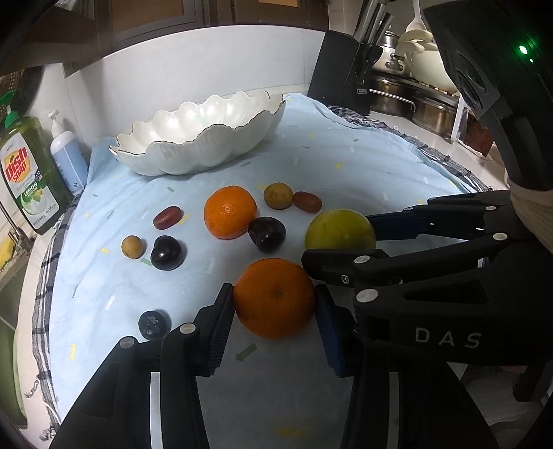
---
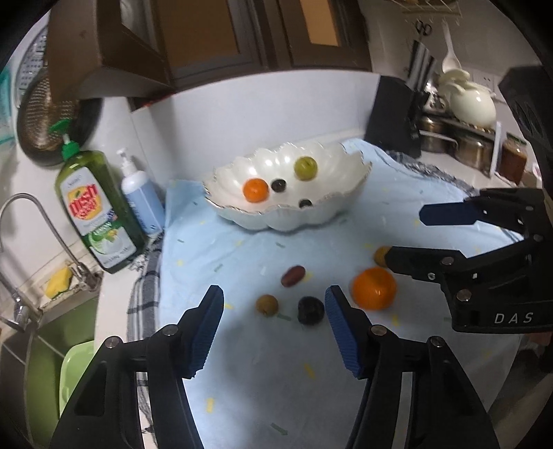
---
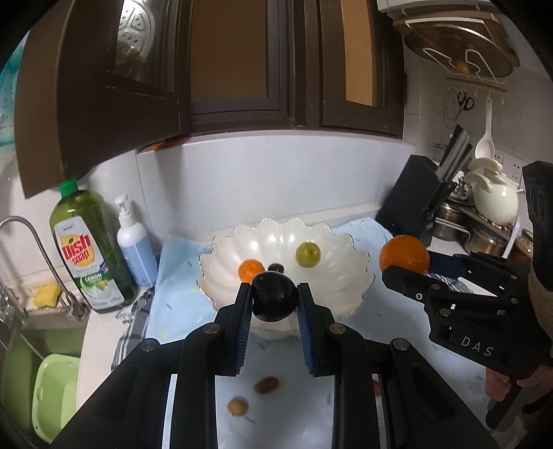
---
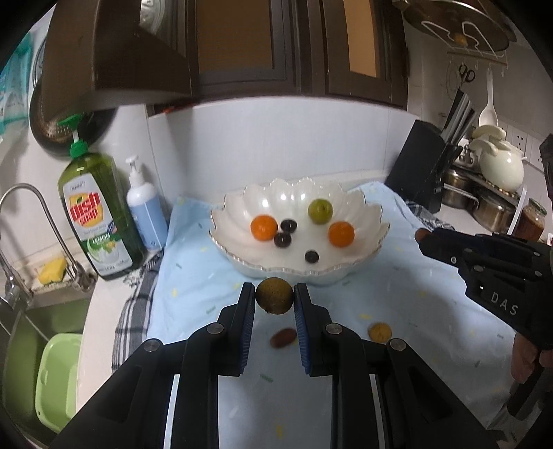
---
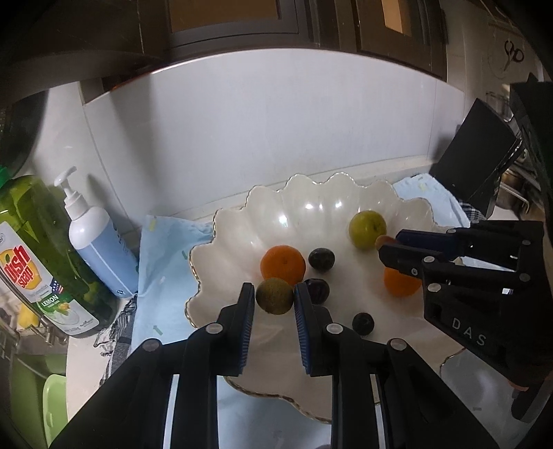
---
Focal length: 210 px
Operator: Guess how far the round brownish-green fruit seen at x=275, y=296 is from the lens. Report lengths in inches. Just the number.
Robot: 4
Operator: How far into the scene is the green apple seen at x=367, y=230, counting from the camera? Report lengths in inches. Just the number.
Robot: 9
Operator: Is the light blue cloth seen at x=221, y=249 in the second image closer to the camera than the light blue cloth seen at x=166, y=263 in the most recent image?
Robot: No
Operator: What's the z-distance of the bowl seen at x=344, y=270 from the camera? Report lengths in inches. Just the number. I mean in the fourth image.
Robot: 9
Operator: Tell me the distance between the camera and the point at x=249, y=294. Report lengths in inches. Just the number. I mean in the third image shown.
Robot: 4
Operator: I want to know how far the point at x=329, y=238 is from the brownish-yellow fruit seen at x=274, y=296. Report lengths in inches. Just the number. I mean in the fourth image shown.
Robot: 10
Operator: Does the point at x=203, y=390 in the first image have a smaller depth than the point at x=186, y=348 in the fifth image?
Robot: No
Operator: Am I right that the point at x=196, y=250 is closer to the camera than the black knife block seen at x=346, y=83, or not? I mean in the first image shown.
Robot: Yes
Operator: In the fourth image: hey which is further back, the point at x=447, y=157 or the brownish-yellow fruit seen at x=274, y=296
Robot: point at x=447, y=157
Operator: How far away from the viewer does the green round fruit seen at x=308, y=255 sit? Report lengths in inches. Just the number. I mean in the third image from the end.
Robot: 15
